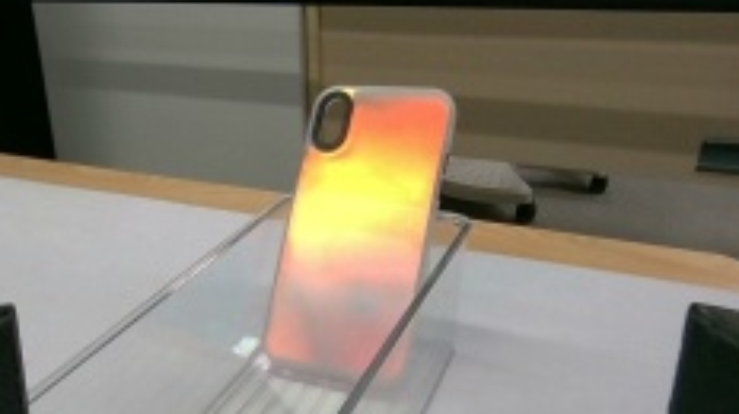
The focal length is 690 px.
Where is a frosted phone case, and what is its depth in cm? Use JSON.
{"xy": [377, 135], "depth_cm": 34.3}
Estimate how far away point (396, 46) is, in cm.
146.7
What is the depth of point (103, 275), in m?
0.46
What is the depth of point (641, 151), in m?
1.35
